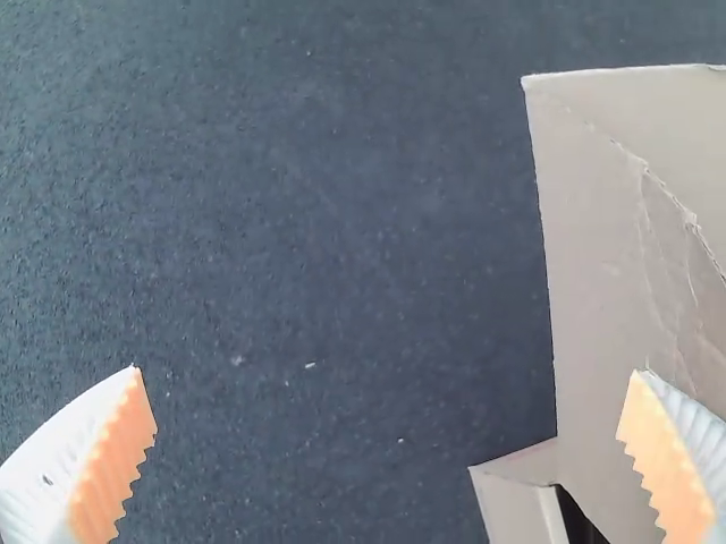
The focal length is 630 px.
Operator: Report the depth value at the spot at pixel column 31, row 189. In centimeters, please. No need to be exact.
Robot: 27 centimeters or so.
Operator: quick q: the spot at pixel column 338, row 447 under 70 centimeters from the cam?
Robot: yes
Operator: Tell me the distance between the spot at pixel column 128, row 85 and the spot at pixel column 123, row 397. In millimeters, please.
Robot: My estimate is 234 millimeters.
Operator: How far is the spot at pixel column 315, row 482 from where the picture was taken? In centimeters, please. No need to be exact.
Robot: Maybe 26 centimeters.
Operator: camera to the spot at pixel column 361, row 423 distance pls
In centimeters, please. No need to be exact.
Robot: Somewhere near 27 centimeters.
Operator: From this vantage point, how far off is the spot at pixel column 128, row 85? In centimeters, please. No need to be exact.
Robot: The depth is 29 centimeters.
